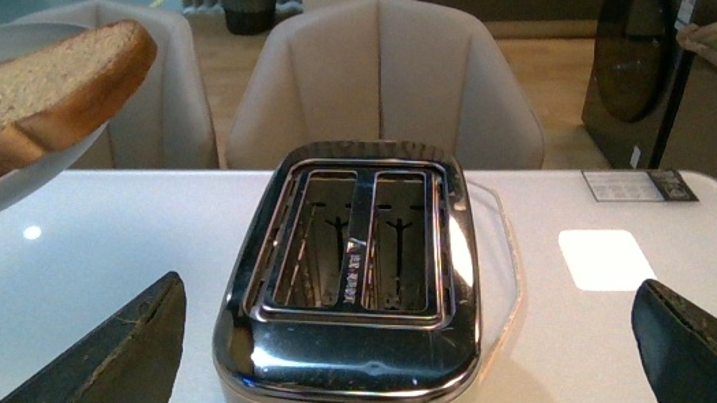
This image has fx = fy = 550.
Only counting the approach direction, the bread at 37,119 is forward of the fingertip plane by 13.4 cm.
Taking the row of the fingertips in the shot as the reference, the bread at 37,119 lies above it.
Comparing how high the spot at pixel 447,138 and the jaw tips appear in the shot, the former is higher.
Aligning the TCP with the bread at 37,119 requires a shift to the left.
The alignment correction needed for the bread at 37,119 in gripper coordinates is 14.7 cm to the left and 2.6 cm down.
